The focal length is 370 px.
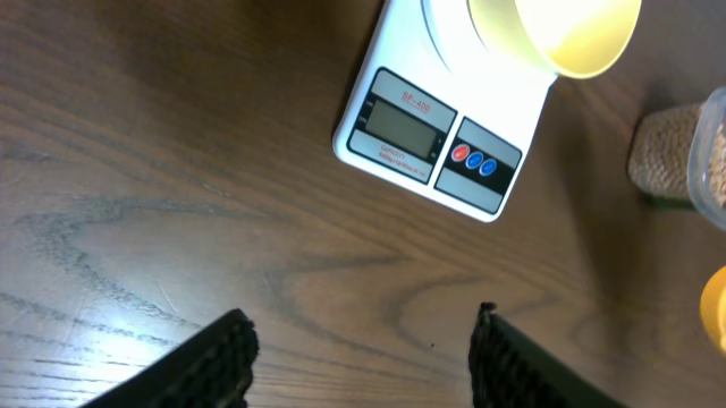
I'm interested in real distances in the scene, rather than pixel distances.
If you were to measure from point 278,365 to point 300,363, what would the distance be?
15mm

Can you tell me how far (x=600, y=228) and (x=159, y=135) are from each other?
1.345 ft

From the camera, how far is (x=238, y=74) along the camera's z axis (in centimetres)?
20.7

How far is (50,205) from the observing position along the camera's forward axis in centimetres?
17.5

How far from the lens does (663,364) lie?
49.0 cm

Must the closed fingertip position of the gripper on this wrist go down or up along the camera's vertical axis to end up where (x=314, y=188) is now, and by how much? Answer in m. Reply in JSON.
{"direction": "up", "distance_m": 0.043}

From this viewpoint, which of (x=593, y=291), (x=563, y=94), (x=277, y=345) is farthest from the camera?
(x=593, y=291)

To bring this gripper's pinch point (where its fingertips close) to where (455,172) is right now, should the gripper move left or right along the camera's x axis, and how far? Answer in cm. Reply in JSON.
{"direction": "right", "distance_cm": 6.5}

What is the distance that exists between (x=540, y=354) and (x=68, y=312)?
217 mm

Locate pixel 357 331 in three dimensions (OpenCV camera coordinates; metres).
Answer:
(-0.006, 0.091, 0.263)

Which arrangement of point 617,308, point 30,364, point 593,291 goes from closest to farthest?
point 30,364, point 593,291, point 617,308

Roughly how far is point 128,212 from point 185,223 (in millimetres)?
28

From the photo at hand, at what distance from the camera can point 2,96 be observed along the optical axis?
0.163 meters

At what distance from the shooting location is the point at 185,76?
0.195 m

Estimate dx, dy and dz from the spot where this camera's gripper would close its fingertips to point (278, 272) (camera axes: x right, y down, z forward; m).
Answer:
(-0.054, 0.009, 0.136)

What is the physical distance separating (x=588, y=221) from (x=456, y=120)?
0.712ft

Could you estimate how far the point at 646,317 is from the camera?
0.454 meters

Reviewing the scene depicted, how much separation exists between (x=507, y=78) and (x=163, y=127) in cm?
22.2

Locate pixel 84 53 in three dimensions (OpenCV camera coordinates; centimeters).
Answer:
(-13.5, -7.2, 17.4)

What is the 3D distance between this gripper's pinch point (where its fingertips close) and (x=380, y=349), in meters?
0.194

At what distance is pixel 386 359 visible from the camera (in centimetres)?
27.8

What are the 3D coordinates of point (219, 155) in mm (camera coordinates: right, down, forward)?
(-83, -27, 208)

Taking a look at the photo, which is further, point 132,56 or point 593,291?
point 593,291

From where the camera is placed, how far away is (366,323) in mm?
266

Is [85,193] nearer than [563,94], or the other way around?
[85,193]

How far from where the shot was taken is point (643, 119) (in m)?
0.392
